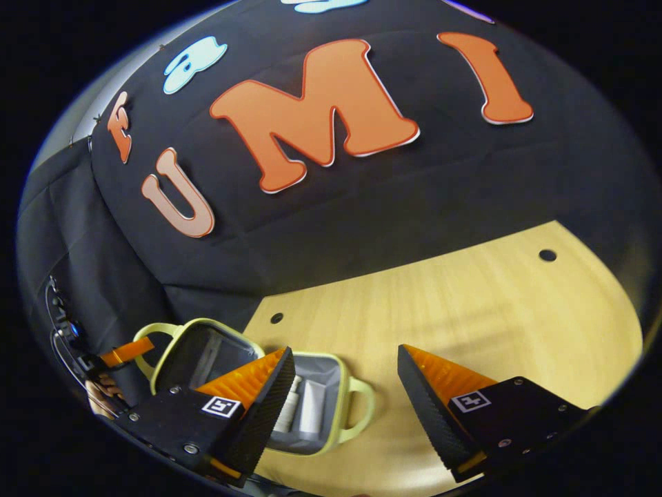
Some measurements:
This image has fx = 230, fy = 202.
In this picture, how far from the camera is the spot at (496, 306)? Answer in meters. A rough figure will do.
Approx. 0.38 meters.
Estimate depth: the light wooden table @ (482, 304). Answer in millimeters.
Approx. 407 millimeters.
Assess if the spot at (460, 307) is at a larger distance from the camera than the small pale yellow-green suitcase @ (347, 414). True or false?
True.
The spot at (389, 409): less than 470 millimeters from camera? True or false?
True.
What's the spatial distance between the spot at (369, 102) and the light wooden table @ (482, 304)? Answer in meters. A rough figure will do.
Approx. 0.53 meters.
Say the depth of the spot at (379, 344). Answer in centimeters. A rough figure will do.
Approx. 46 centimeters.
